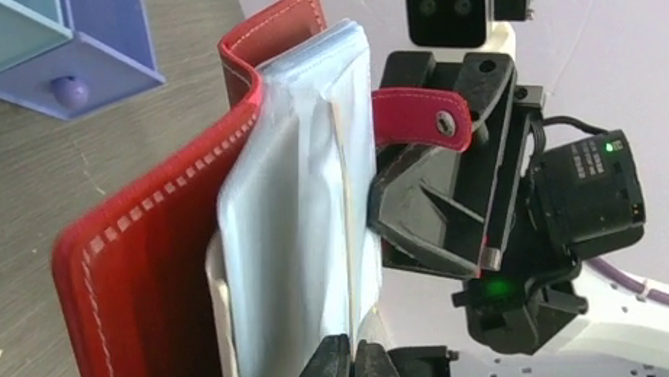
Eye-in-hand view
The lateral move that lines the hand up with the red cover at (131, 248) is 1.2 inches to the left.
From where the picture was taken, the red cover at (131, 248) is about 3.7 inches away.
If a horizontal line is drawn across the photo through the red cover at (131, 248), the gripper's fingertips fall below it.
